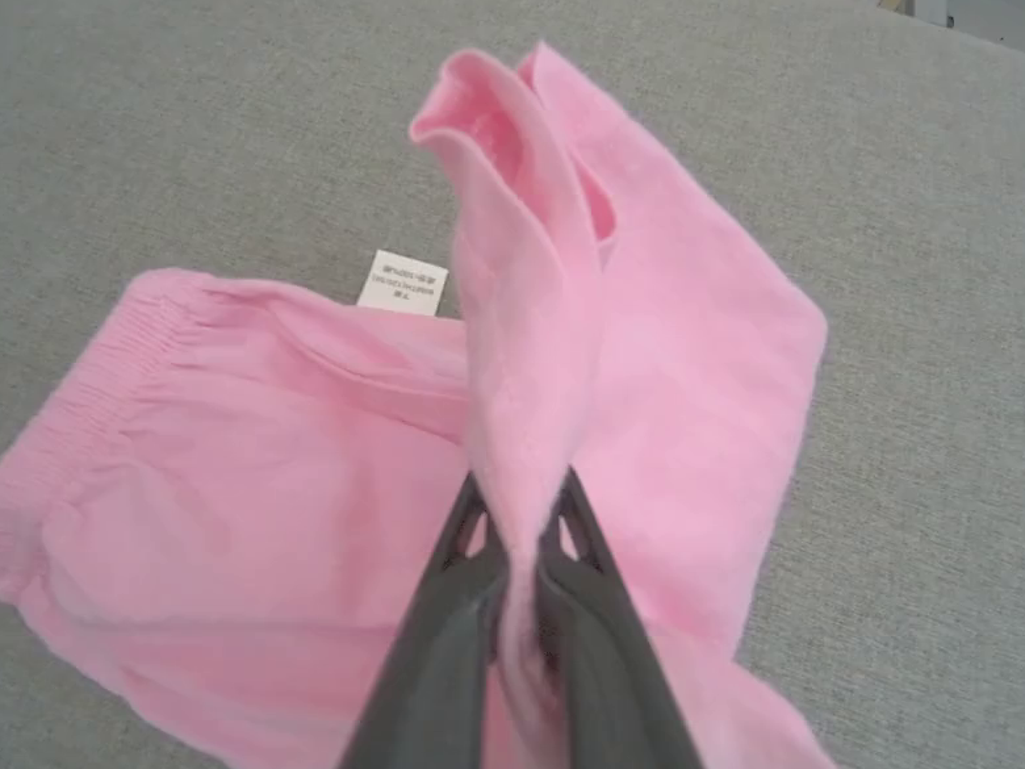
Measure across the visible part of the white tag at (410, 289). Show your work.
Physical span ≈ 2.7 cm
Edges: (367, 276), (440, 298)
Span in the image = √((440 - 367)² + (298 - 276)²) = 76 px
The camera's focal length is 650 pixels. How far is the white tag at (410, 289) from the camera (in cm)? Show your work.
Depth = focal length · physical span / span in the image = 650 · 2.7 / 76 = 23.1 cm
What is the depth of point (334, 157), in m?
0.250
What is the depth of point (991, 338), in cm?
22.9
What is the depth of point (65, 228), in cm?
23.8
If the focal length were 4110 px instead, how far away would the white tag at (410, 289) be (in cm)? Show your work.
Depth = focal length · physical span / span in the image = 4110 · 2.7 / 76 = 146.0 cm
